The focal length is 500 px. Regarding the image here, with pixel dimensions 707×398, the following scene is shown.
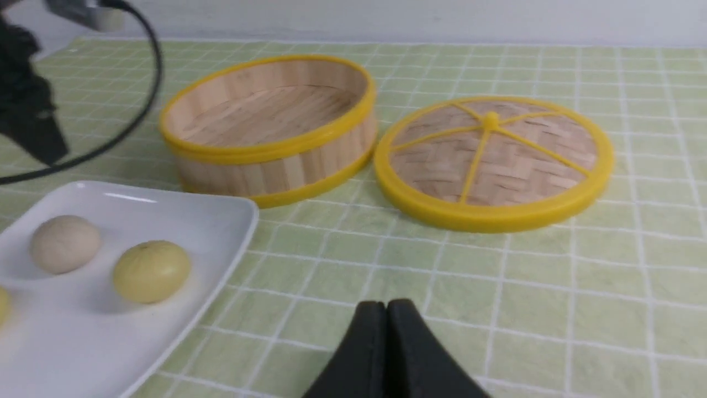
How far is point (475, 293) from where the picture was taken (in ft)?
1.192

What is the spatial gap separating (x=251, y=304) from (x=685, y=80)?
54.9 centimetres

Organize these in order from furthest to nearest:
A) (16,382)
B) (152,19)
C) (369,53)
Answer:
(152,19) > (369,53) > (16,382)

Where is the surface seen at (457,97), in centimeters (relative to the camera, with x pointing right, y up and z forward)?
(11.4, 13.7, 61.5)

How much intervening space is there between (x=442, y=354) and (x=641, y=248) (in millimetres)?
353

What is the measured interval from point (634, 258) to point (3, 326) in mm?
484

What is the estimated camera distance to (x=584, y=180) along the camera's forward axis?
1.409 ft

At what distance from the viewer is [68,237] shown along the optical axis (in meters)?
0.415

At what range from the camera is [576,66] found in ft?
2.129

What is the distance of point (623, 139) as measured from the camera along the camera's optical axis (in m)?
0.503

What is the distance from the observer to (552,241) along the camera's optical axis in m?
0.399

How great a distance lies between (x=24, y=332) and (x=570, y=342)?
1.296 feet

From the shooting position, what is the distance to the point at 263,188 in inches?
18.23

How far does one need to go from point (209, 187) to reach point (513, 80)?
1.298 feet

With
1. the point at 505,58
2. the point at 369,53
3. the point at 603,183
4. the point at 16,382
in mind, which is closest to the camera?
the point at 16,382

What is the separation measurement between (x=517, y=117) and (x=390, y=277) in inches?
8.50

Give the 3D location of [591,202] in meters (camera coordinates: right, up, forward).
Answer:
(0.192, 0.005, 0.424)

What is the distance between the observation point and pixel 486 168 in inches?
17.35

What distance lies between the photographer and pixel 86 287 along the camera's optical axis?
413 mm

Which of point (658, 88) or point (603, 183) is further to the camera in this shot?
point (658, 88)

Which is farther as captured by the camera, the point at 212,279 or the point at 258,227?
the point at 258,227

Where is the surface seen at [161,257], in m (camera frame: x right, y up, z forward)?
(-0.150, -0.037, 0.372)
